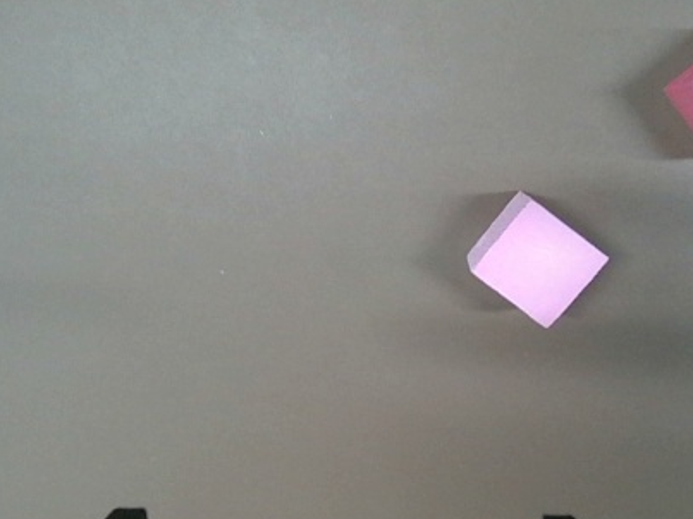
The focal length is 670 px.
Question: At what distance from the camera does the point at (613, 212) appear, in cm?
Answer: Roughly 46.3 cm.

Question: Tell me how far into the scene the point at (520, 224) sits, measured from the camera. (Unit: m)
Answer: 0.416 m or so.

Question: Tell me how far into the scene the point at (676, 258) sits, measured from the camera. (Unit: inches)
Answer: Estimated at 18.2 in.

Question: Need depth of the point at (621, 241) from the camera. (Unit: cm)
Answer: About 46.6 cm from the camera.

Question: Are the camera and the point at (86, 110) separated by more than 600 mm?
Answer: no

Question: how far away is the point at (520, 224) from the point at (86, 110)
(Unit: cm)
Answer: Approximately 32.4 cm.

